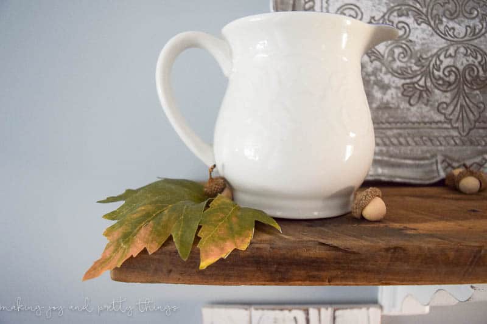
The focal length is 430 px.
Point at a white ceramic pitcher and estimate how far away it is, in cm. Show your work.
Location: (285, 110)
Endpoints: (258, 15), (316, 217)
Apparent size = √((316 − 258)² + (217 − 15)²) = 210 px
Physical size ≈ 15.9 cm
Distance from the camera = focal length × physical size ÷ apparent size = 430 × 15.9 ÷ 210 = 32.6 cm
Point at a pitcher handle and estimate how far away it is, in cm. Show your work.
Location: (167, 86)
Endpoints: (190, 31), (191, 151)
Apparent size = √((191 − 190)² + (151 − 31)²) = 120 px
Physical size ≈ 10.2 cm
Distance from the camera = focal length × physical size ÷ apparent size = 430 × 10.2 ÷ 120 = 36.5 cm
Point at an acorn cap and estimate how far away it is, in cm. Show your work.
Location: (364, 200)
Endpoints: (352, 214), (377, 188)
Apparent size = √((377 − 352)² + (214 − 188)²) = 36 px
Physical size ≈ 2.8 cm
Distance from the camera = focal length × physical size ÷ apparent size = 430 × 2.8 ÷ 36 = 33.4 cm
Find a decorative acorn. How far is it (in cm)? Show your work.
Location: (217, 185)
Endpoints: (208, 169), (231, 199)
Apparent size = √((231 − 208)² + (199 − 169)²) = 38 px
Physical size ≈ 3.4 cm
Distance from the camera = focal length × physical size ÷ apparent size = 430 × 3.4 ÷ 38 = 38.5 cm
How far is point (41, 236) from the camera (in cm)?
53.2
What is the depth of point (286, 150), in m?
0.314
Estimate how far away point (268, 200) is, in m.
0.339
